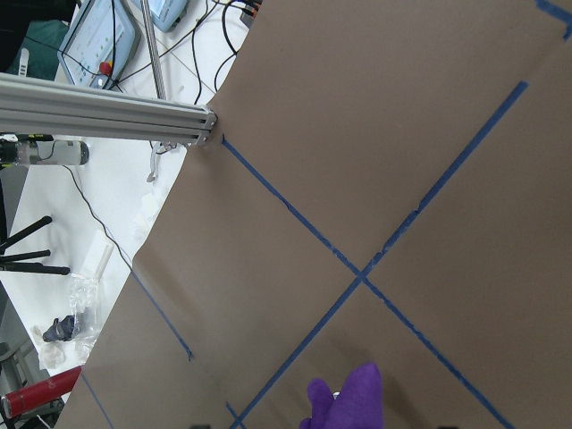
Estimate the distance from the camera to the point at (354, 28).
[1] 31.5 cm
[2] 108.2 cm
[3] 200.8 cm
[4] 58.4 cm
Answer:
4
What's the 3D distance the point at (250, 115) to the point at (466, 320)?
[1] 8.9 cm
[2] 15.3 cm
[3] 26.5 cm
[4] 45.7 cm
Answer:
4
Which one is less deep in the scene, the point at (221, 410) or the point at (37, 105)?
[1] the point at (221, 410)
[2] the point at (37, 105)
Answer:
2
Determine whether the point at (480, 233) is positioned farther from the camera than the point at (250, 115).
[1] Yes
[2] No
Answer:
2
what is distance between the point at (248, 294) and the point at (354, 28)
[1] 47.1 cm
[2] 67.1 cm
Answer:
1
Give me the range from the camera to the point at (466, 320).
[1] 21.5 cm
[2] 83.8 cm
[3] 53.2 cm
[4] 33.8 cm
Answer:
3
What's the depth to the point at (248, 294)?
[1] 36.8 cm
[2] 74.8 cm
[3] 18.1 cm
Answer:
2
